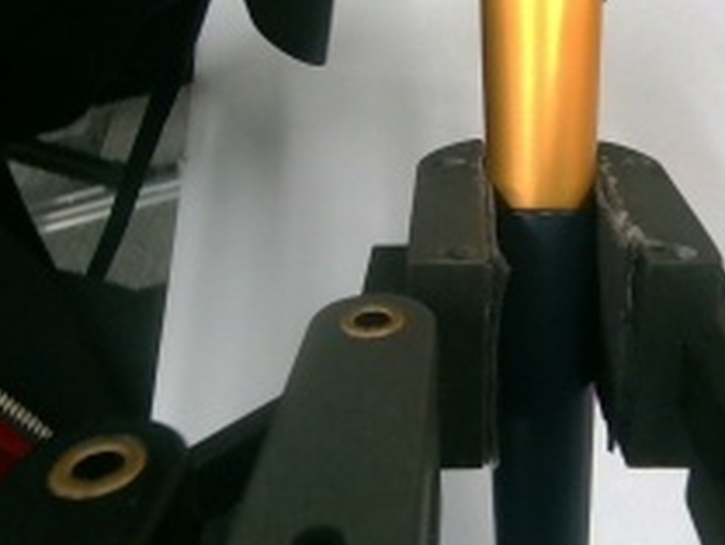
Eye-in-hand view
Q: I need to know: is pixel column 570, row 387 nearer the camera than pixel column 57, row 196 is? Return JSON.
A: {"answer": true}
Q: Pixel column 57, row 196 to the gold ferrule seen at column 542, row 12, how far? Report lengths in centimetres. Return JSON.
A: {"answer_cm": 153.8}
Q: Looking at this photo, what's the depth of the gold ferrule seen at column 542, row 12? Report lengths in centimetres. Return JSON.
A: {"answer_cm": 8.2}
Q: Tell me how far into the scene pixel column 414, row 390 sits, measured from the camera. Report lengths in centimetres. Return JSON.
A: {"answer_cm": 6.3}
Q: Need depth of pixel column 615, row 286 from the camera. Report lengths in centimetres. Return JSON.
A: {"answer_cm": 8.1}
